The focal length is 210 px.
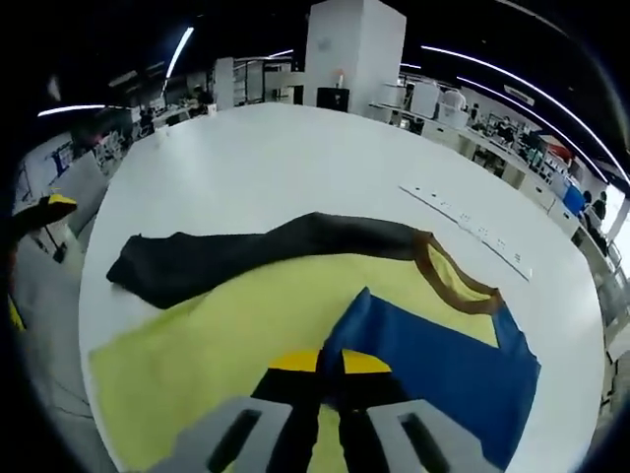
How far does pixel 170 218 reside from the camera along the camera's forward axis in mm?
258

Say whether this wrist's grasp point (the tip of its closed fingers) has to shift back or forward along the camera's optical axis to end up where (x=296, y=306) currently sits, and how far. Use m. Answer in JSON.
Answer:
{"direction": "forward", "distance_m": 0.037}

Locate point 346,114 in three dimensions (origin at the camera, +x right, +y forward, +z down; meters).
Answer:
(0.099, 0.830, -0.653)

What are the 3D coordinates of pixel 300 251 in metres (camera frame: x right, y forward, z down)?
(-0.024, 0.204, 0.000)

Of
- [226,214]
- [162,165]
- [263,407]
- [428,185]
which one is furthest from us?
[162,165]

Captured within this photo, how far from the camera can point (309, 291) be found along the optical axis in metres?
0.177

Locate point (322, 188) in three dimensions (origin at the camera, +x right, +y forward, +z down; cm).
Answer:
(-0.4, 32.2, -10.1)

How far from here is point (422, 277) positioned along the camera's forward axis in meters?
0.200

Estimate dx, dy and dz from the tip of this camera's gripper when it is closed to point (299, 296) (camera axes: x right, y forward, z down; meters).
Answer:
(-0.033, 0.045, -0.018)

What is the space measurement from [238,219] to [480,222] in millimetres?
407

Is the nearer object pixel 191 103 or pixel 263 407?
pixel 263 407

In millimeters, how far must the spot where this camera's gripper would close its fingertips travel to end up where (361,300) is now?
41

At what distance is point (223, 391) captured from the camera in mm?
112

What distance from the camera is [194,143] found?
0.537 meters

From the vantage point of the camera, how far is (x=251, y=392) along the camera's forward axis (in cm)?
11.5

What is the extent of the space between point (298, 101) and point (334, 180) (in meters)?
3.165

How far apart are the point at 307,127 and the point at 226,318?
65.6 cm

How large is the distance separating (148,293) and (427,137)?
233.7cm

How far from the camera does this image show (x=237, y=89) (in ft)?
13.659

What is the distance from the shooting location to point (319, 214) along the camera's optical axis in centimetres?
21.7

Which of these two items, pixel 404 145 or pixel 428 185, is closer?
pixel 428 185

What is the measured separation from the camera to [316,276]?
18.8 centimetres

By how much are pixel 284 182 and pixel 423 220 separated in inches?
9.11

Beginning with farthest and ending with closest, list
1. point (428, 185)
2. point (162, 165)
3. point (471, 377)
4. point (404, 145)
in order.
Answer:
point (404, 145), point (162, 165), point (428, 185), point (471, 377)

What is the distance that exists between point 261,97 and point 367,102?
4.344m

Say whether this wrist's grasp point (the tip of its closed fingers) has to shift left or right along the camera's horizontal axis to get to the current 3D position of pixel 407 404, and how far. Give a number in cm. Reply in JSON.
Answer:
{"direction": "right", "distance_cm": 1.7}
